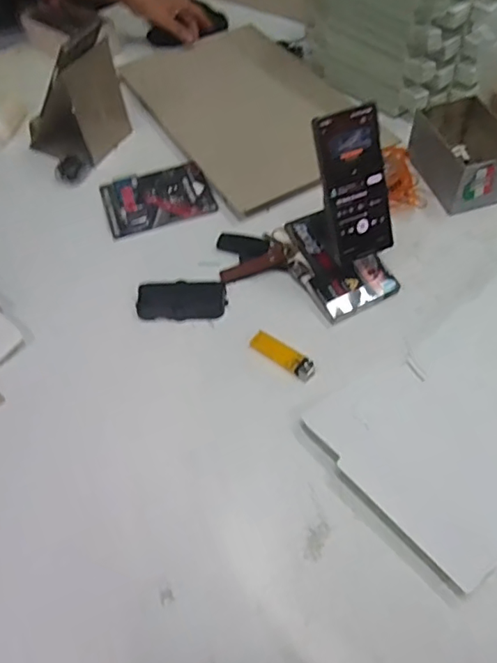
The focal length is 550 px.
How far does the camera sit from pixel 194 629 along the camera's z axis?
0.487 metres

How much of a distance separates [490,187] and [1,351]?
65.5 cm

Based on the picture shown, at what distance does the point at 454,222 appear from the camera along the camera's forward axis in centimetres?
73.9

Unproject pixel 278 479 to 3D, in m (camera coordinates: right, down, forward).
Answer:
(0.030, 0.147, 0.549)

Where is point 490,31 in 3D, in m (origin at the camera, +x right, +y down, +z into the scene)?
(0.324, -0.403, 0.715)

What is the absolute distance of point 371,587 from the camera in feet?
1.626

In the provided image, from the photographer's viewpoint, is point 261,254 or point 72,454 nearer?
point 72,454

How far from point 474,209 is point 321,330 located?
0.295 metres

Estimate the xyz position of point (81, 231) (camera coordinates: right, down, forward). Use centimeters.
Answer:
(-23.5, -14.1, 77.1)

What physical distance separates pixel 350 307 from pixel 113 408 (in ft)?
0.978

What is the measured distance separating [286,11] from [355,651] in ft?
3.535

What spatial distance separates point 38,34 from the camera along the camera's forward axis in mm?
1013

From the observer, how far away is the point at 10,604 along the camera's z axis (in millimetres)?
493

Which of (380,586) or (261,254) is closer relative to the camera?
(380,586)

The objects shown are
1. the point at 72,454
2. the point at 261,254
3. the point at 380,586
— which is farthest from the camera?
the point at 261,254

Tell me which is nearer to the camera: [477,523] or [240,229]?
[477,523]

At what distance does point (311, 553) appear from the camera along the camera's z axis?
51.3 centimetres

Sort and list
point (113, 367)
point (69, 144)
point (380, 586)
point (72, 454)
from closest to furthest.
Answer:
point (380, 586) → point (72, 454) → point (113, 367) → point (69, 144)

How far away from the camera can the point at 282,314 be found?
26.20 inches

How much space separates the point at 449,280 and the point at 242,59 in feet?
1.937

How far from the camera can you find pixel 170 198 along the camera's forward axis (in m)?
0.788

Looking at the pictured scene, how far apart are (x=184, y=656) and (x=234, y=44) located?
977 millimetres

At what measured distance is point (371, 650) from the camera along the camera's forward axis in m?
0.468
